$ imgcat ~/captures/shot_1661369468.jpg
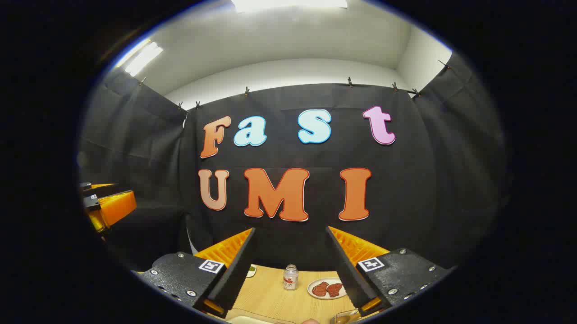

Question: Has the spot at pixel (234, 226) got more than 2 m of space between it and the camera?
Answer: No

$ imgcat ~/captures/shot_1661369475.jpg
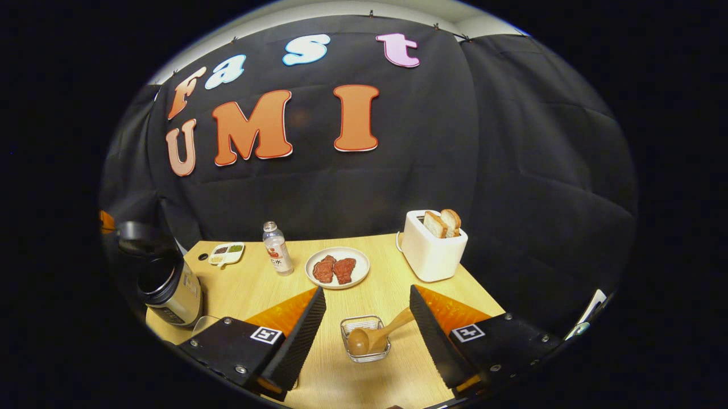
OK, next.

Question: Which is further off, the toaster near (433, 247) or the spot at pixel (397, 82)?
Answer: The spot at pixel (397, 82)

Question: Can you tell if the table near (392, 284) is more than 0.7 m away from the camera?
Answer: No

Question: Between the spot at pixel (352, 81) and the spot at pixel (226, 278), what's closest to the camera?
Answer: The spot at pixel (226, 278)

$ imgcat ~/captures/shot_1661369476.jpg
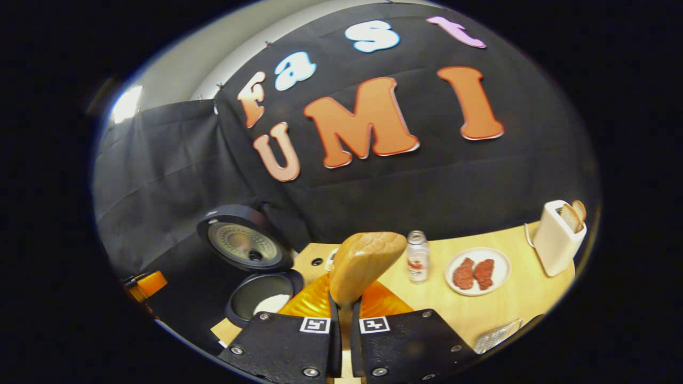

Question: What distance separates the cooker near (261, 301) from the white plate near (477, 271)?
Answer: 0.608 m

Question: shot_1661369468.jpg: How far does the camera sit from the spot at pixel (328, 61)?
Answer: 1.086 m

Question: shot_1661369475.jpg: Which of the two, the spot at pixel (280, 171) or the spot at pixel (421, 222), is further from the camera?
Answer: The spot at pixel (280, 171)

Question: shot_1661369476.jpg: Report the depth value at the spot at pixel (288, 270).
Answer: 0.397 m

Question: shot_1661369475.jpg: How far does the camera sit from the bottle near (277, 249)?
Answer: 0.455 m

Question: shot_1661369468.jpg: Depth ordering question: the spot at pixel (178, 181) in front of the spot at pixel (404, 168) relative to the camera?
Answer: No

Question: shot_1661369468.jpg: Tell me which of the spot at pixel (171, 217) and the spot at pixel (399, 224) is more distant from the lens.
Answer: The spot at pixel (171, 217)

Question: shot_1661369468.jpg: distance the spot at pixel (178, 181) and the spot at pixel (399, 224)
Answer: 1.378 m

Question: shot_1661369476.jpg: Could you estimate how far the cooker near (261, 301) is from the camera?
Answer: 0.363 m

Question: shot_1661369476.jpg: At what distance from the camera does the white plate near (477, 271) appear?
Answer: 0.306 m

